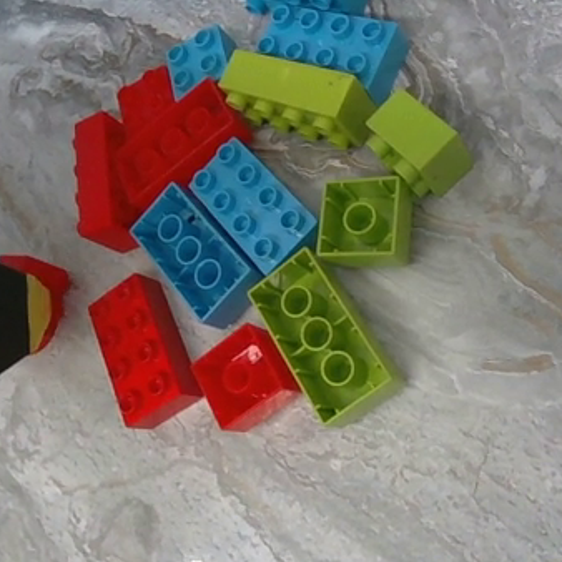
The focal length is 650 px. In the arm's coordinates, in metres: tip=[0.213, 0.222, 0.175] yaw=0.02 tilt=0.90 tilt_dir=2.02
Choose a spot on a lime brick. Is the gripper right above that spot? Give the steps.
Lime brick: pixel (414, 142)
Going straight down, the gripper lands at: (487, 499)
Gap right in the picture: about -0.002 m
Gap up in the picture: about 0.126 m
Picture right, in the arm's axes = (cos(yaw), sin(yaw)) = (cos(0.02), sin(0.02)) = (1.000, 0.020)
Picture up, in the arm's axes = (-sin(yaw), cos(yaw)) = (-0.020, 1.000)
Move = gap right * picture right + gap up * picture up = -0.002 * (1.000, 0.020) + 0.126 * (-0.020, 1.000) = (-0.005, 0.126) m
Goal = tip + move = (0.213, 0.222) + (-0.005, 0.126) = (0.208, 0.348) m
Distance to move = sqrt((-0.005)^2 + 0.126^2) = 0.126 m
Lined up (within 0.02 m)? 0.126 >= 0.02, so no
